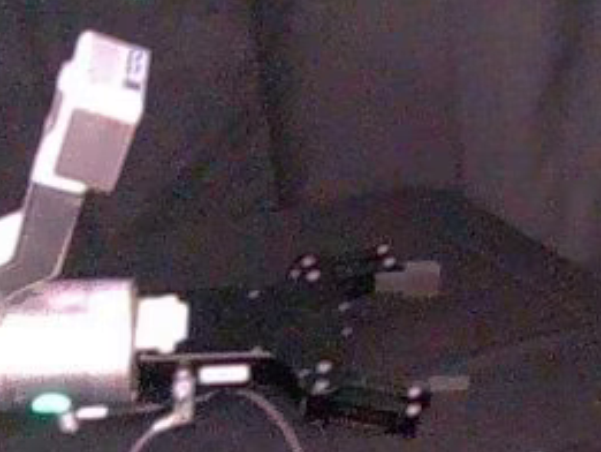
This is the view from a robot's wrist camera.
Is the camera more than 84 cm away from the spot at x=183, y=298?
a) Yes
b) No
b
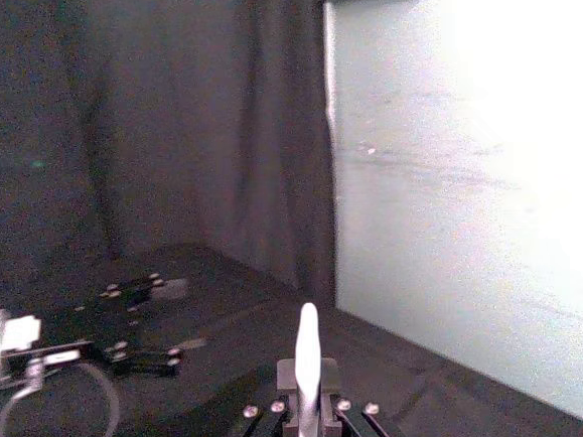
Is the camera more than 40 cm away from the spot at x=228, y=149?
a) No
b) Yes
b
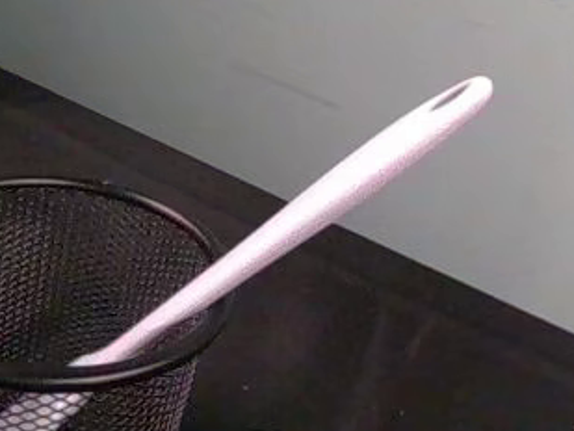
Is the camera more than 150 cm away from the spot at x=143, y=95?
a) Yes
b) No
b
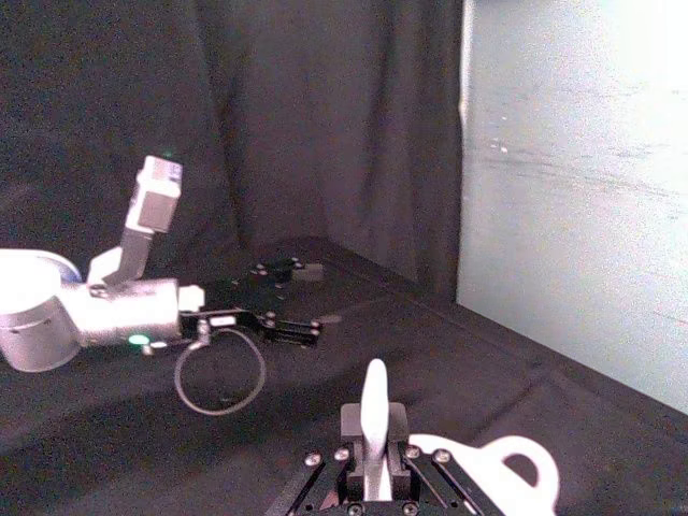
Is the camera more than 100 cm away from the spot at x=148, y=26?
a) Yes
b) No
b
